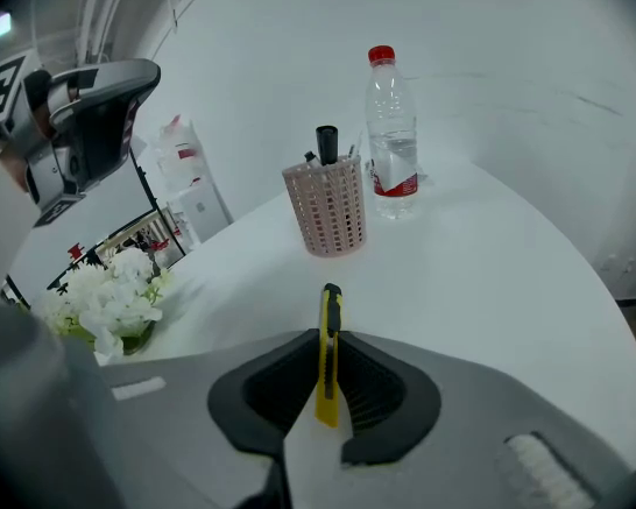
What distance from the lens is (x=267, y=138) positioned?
0.73 meters

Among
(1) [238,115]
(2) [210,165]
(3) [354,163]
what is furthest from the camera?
(2) [210,165]

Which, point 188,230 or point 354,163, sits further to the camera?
point 188,230

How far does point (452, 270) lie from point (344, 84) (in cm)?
70.7

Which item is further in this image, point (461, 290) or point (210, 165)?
point (210, 165)

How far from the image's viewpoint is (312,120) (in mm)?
605

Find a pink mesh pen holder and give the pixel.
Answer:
(331, 207)

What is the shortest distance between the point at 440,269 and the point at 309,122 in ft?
2.44

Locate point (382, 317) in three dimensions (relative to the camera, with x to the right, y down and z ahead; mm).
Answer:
(48, 48, 125)

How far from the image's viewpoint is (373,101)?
16.5cm

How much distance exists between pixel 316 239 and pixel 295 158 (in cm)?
70.5

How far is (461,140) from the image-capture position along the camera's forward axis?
41.2cm

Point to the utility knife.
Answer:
(329,348)

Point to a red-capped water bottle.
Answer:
[390, 129]

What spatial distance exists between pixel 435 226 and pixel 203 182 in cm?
137.3

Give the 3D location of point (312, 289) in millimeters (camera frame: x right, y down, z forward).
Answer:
(-5, 33, 166)

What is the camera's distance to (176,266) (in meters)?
0.27

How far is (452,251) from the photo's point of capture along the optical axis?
0.16 metres

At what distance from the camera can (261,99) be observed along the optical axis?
62.2 cm

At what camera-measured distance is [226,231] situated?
0.35m
